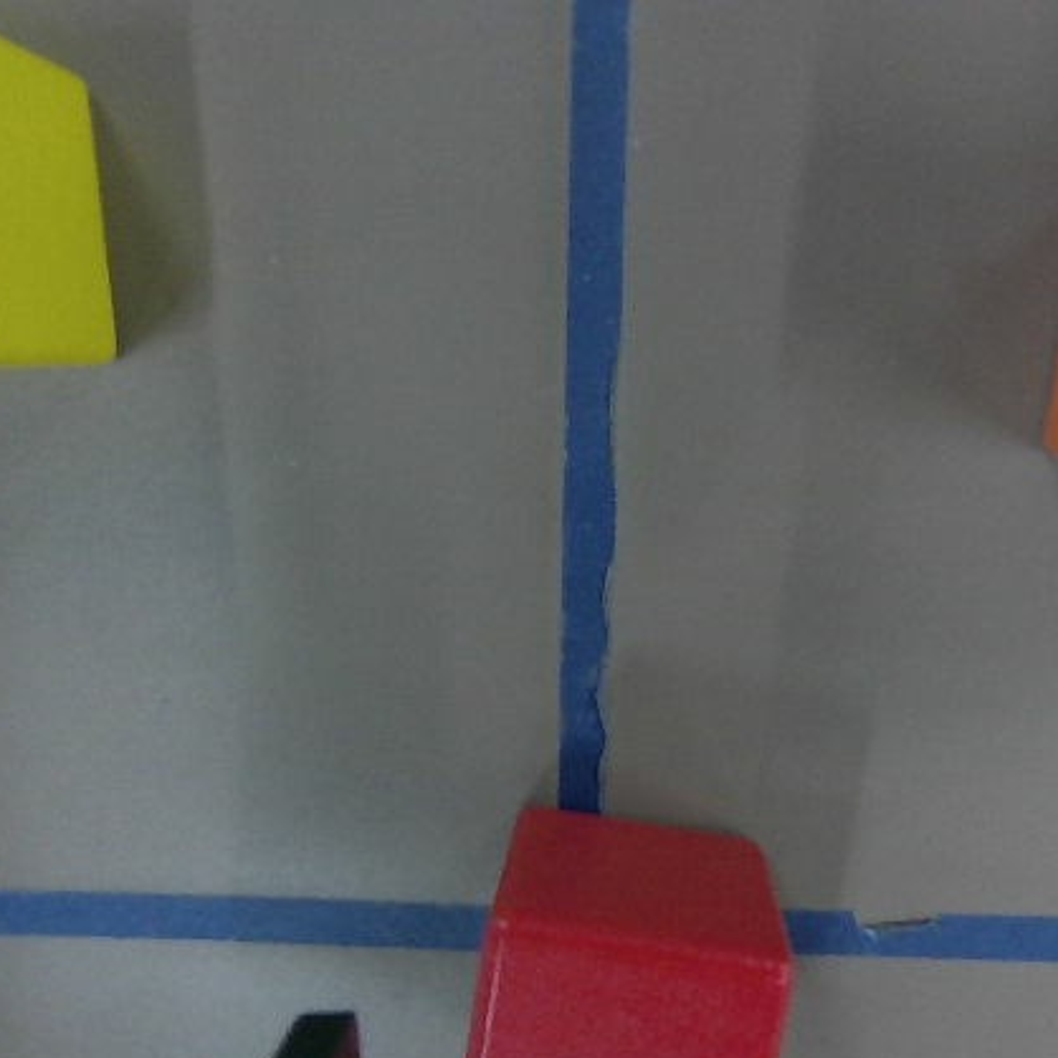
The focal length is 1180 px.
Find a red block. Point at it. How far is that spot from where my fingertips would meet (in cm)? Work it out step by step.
Where the fingertips would meet: pixel (709, 1031), depth ≈ 16.0 cm
Red block: pixel (636, 955), depth ≈ 18.4 cm
Ahead = object depth − fingertip depth = 18.4 − 16.0 = 2.4 cm
Right of the fingertips ≈ -1.0 cm
Down from the fingertips ≈ -0.3 cm
Straight-line distance = √(ahead² + right² + down²) = √(2.4² + (-1.0)² + (-0.3)²) = 2.6 cm
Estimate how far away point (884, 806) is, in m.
0.228
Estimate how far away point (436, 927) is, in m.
0.235
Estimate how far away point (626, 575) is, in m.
0.220
